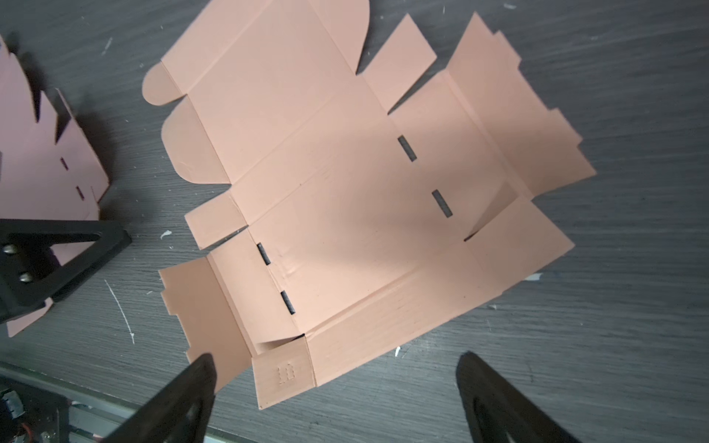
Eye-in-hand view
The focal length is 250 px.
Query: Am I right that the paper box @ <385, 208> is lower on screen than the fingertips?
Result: No.
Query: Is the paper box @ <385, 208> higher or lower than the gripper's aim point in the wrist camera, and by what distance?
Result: You need 1.3 centimetres up.
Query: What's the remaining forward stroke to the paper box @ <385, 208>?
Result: About 11.0 centimetres, forward only.
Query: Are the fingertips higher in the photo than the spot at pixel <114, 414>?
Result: Yes.
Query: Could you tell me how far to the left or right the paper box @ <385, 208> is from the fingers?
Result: About 3.7 centimetres to the right.
